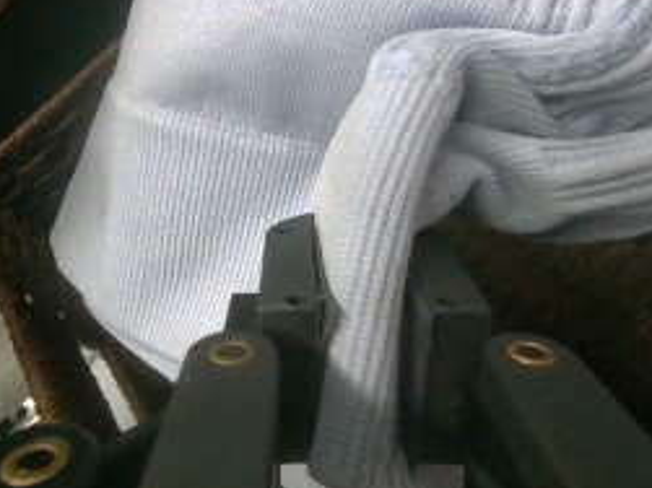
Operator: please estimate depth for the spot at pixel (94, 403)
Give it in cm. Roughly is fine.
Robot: 18 cm.
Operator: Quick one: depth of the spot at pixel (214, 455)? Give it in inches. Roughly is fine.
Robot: 2 in.
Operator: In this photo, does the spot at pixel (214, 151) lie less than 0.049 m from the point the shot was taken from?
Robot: No.
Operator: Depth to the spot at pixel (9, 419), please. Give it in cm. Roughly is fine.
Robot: 116 cm.
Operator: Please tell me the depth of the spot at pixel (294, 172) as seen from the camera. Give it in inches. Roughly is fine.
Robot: 5 in.
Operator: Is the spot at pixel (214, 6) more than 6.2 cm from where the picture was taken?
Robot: Yes.
